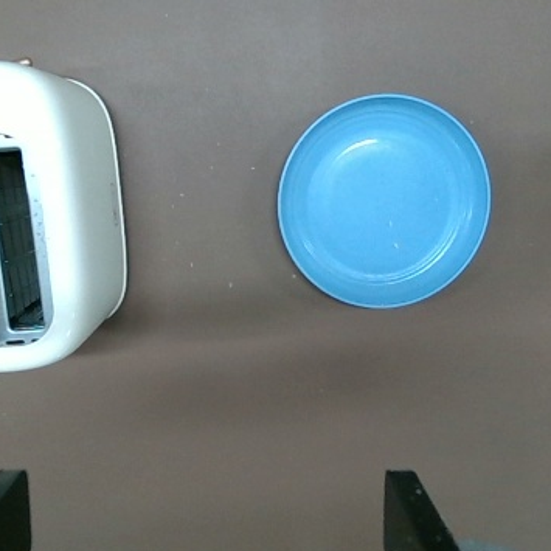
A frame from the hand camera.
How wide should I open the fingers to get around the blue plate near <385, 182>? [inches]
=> Just about 7.8 in.
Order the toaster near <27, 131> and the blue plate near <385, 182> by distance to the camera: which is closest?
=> The toaster, I think.
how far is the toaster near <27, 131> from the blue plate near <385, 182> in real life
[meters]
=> 0.326 m
